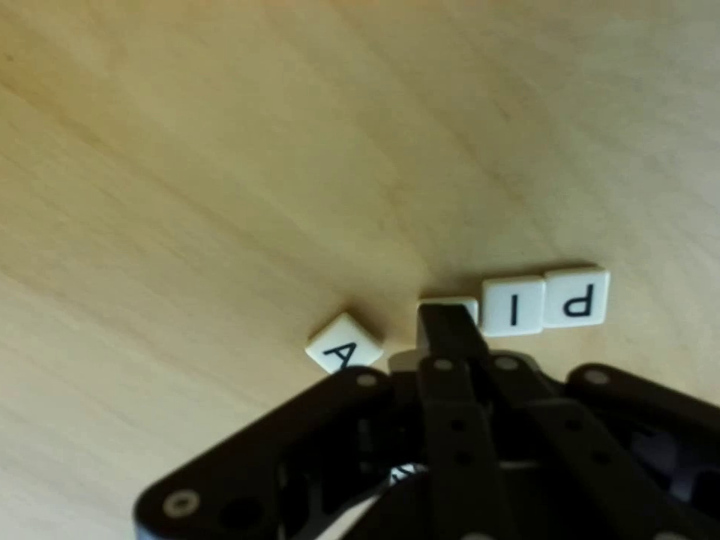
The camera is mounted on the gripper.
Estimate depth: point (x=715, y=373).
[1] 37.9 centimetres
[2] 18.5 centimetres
2
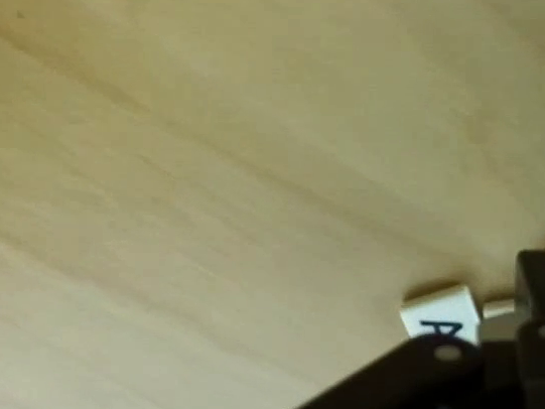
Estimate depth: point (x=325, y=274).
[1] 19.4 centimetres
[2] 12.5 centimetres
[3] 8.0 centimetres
1
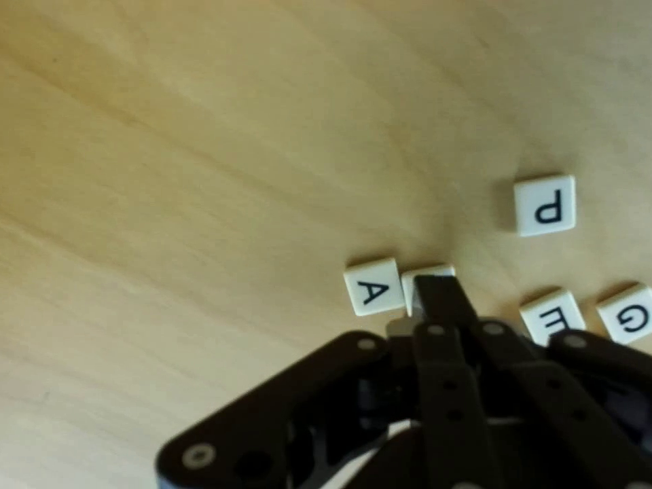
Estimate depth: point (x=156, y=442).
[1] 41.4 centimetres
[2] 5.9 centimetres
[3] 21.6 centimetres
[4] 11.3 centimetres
3
